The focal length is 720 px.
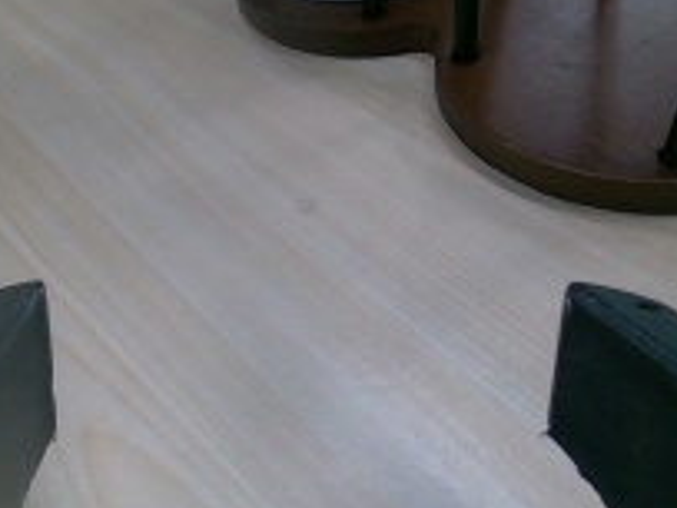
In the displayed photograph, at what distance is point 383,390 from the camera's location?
0.516 ft

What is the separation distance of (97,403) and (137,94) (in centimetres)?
12.0

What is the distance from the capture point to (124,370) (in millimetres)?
167

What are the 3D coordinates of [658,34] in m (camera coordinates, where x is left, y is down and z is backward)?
(-0.086, -0.059, -0.210)

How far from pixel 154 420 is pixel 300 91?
11.8 cm

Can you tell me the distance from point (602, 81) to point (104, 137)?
0.480 ft

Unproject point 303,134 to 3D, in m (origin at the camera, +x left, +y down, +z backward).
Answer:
(0.011, -0.035, -0.216)

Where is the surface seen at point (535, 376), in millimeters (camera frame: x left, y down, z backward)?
(-40, 26, -156)

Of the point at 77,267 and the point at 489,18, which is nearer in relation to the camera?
the point at 77,267

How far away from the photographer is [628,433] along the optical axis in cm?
8.9

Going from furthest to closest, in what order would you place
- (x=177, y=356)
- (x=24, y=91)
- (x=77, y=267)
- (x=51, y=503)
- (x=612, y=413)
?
1. (x=24, y=91)
2. (x=77, y=267)
3. (x=177, y=356)
4. (x=51, y=503)
5. (x=612, y=413)

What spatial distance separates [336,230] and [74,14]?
0.550 ft

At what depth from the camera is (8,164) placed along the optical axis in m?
0.224

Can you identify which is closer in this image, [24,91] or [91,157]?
[91,157]

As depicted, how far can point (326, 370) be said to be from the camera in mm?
162

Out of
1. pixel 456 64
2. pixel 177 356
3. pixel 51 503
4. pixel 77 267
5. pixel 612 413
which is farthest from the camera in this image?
pixel 456 64

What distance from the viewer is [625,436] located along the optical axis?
0.293ft

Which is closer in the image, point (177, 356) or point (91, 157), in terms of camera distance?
point (177, 356)

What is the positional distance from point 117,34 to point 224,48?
0.157 feet

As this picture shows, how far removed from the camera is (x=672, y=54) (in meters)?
0.203

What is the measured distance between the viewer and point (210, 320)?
0.174 metres

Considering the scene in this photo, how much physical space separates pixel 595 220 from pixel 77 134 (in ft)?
0.515

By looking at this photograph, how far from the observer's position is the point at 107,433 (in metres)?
0.156
